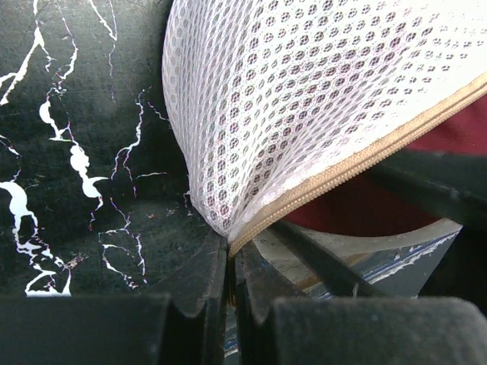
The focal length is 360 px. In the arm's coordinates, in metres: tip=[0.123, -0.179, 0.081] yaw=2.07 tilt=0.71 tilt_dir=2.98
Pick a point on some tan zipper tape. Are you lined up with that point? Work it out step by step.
Tan zipper tape: at (321, 182)
Spot straight below the gripper: (175, 186)
Offset right in the picture ~ 0.008 m
Offset up in the picture ~ 0.033 m
Picture right, in the arm's axes = (cos(yaw), sin(yaw)) = (cos(2.07), sin(2.07)) = (-0.479, 0.878)
Picture up, in the arm's axes = (-sin(yaw), cos(yaw)) = (-0.878, -0.479)
Move = offset right * picture right + offset up * picture up = 0.008 * (-0.479, 0.878) + 0.033 * (-0.878, -0.479) = (-0.033, -0.009) m
New position = tip + move = (0.123, -0.179) + (-0.033, -0.009) = (0.090, -0.188) m
Length of the move = sqrt((-0.033)**2 + (-0.009)**2) = 0.034 m
Lined up (within 0.02 m)? 0.034 >= 0.02, so no
